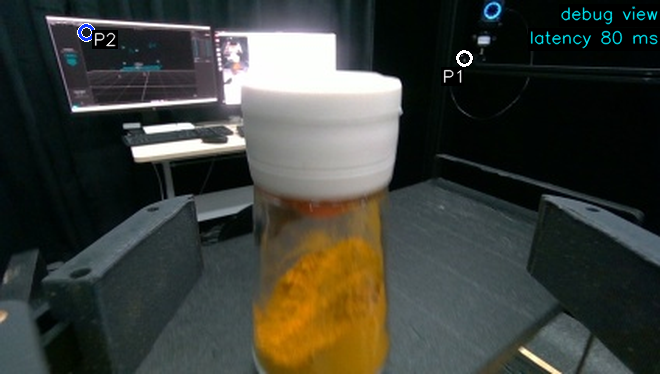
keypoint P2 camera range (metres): 1.40
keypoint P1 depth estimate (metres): 1.28
